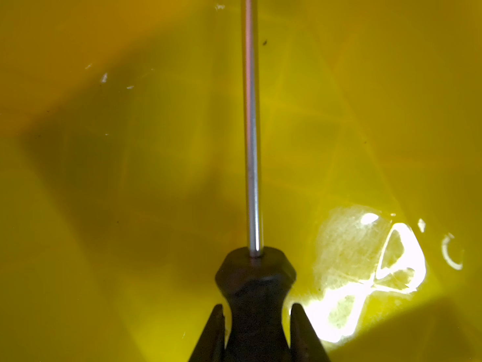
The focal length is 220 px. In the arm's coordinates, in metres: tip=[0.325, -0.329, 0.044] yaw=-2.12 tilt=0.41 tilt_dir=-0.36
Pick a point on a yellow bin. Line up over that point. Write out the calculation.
Yellow bin: pixel (462, 310)
Spot straight below the gripper: (258, 319)
Offset right in the image ≈ 0.099 m
Offset up in the image ≈ -0.004 m
Image right, in the arm's axes = (cos(yaw), sin(yaw)) = (cos(-2.12), sin(-2.12)) = (-0.522, -0.853)
Image up, in the arm's axes = (-sin(yaw), cos(yaw)) = (0.853, -0.522)
Move = offset right · image right + offset up · image up = 0.099 · (-0.522, -0.853) + (-0.004) · (0.853, -0.522) = (-0.055, -0.082) m
Target = tip + move = (0.325, -0.329) + (-0.055, -0.082) = (0.270, -0.411) m
Length of the move = √((-0.055)² + (-0.082)²) = 0.099 m
Lined up to begin with (within 0.02 m)? 0.099 ≥ 0.02, so no
